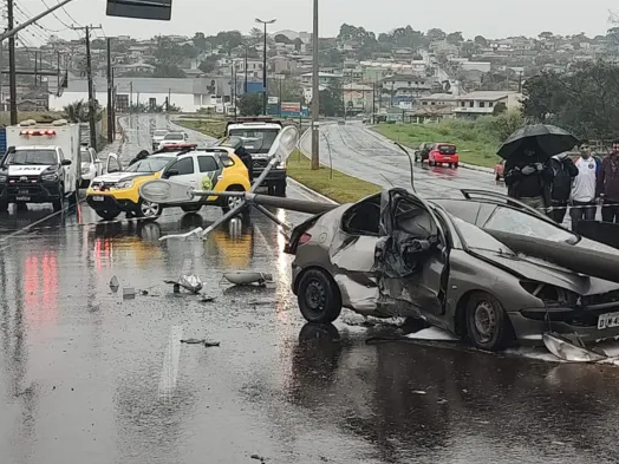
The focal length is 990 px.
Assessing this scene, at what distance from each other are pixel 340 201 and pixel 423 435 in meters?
21.6

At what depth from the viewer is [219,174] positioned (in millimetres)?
27388

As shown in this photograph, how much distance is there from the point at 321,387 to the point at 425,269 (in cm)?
215

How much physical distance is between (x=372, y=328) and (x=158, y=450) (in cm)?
481

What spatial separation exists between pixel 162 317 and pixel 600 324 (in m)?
5.31

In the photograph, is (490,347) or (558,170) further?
(558,170)

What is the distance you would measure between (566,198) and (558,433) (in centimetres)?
891

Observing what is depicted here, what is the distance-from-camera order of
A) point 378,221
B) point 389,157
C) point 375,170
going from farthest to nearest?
point 389,157 → point 375,170 → point 378,221

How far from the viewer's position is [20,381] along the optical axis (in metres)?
8.77

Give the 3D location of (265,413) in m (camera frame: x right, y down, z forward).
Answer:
(-0.34, 1.40, 7.64)

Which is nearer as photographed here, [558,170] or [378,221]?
[378,221]

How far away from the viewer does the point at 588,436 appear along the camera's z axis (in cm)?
697

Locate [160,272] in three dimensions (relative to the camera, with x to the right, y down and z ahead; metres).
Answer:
(-2.41, 0.65, 16.12)

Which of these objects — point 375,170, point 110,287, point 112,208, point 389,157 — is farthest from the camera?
point 389,157

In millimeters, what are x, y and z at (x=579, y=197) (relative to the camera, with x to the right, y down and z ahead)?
(4250, -539, 15559)

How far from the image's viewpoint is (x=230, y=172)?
1086 inches

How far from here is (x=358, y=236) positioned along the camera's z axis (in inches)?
441

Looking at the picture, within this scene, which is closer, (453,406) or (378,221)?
(453,406)

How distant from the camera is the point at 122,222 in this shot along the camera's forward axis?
25744mm

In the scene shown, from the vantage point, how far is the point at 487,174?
51.7 meters

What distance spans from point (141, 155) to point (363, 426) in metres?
24.6

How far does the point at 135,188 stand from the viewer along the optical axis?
25.9m

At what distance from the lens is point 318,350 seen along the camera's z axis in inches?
396
